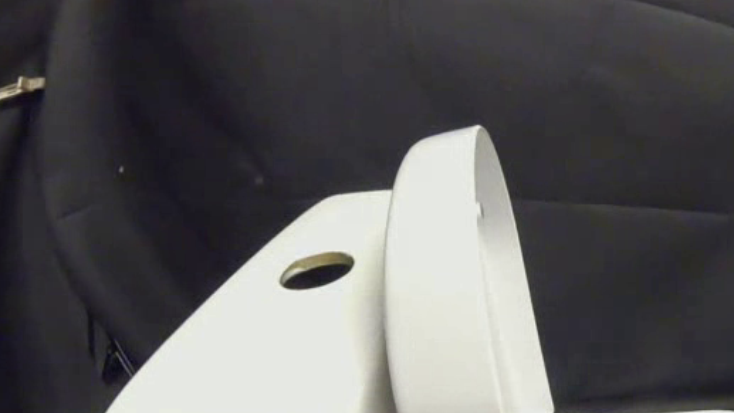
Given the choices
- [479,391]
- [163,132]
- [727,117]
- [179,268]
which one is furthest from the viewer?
[179,268]

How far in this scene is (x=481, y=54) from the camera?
0.633 meters

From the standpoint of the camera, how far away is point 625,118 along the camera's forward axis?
61.9 cm

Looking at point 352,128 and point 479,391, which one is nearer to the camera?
point 479,391

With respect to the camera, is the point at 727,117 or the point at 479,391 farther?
the point at 727,117

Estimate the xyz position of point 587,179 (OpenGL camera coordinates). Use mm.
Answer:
(330, 57, -659)

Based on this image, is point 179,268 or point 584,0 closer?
point 584,0

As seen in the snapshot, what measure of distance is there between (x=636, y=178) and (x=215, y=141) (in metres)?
0.675

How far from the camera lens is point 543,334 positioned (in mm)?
751

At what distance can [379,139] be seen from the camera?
2.275ft

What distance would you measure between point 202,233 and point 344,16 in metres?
0.454

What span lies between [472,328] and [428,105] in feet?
1.891

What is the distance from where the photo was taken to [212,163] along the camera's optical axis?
74.6 centimetres

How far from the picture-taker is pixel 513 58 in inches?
24.68

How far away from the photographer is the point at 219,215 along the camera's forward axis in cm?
77.3

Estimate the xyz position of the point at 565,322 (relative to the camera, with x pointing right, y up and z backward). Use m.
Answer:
(0.345, -0.232, -0.736)

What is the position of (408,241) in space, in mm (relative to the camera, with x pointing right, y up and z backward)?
(14, -14, -160)

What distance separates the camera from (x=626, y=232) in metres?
0.671

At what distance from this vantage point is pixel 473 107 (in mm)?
658

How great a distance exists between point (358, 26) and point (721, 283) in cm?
81.0

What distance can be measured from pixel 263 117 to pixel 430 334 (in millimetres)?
636

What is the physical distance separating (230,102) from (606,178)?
0.606 metres

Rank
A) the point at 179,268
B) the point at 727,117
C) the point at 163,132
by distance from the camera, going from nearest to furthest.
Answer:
the point at 727,117 → the point at 163,132 → the point at 179,268
